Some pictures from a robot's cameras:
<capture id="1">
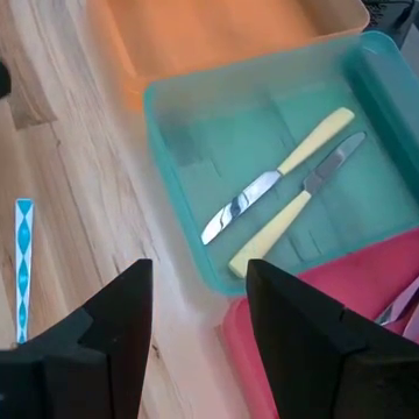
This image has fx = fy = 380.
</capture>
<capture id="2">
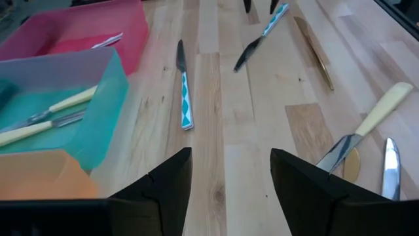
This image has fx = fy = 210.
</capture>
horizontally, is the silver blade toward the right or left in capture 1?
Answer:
right
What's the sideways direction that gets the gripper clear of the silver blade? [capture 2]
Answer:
left
